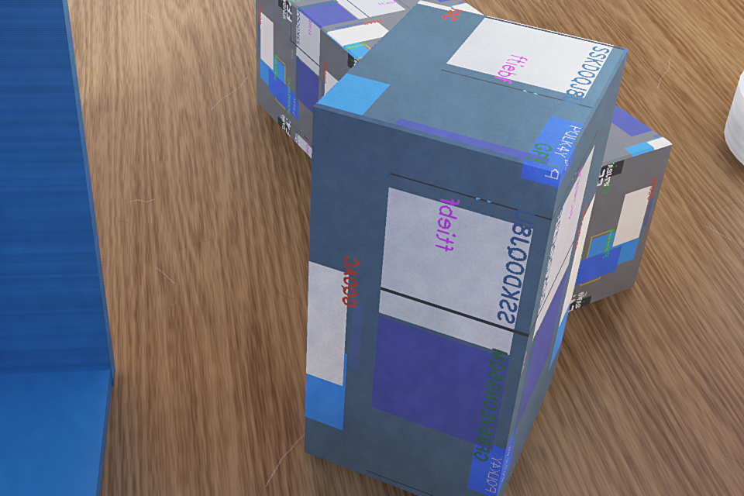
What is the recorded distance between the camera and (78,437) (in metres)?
0.330

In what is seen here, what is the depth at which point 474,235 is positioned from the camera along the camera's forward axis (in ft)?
0.863

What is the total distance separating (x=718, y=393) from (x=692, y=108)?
0.212 meters

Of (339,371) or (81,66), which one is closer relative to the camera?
(339,371)

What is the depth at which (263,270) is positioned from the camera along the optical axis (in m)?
0.414

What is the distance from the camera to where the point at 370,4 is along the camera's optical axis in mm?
456

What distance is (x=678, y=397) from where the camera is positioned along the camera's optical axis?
37.1 cm

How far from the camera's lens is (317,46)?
44.3 cm

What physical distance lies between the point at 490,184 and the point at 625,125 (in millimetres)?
150

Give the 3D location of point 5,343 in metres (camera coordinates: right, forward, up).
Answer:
(-0.121, 0.342, -0.031)

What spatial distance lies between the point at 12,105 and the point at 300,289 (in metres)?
0.148

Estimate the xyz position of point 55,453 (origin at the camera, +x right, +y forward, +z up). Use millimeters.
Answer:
(-99, 324, -64)

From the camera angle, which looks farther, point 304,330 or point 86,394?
point 304,330

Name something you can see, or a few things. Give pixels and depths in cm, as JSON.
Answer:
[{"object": "box", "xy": [449, 243], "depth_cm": 26.8}]

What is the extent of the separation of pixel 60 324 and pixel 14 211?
4.6 centimetres

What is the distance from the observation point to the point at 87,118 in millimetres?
498

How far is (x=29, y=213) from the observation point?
0.312m
